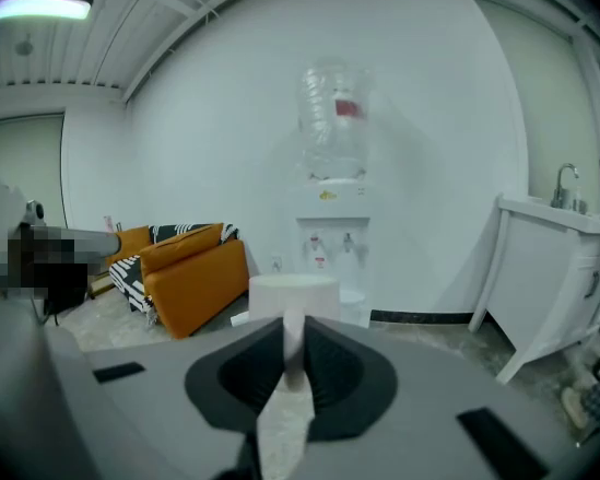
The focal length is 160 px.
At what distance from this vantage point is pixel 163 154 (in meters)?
1.33

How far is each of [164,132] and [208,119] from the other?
0.78 meters

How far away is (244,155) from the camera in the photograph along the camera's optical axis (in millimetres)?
990

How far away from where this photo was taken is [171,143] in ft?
4.07

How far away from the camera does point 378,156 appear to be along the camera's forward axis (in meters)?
0.73

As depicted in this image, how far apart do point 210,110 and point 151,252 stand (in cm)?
113.4

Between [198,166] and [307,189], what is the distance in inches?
45.93

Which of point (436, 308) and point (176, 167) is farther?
point (176, 167)

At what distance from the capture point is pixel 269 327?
0.10 metres

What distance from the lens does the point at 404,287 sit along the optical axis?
0.85 metres

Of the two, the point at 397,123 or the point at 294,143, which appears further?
the point at 294,143

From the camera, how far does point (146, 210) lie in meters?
1.73

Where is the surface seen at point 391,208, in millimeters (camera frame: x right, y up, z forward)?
(465, 158, 774)

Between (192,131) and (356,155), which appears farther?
(192,131)

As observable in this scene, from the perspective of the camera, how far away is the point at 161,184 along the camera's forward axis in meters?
1.45

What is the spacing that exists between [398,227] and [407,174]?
0.889 feet

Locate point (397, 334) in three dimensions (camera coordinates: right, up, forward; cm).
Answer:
(59.5, -57.2, 85.7)

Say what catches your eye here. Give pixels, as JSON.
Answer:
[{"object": "cup", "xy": [294, 291]}]
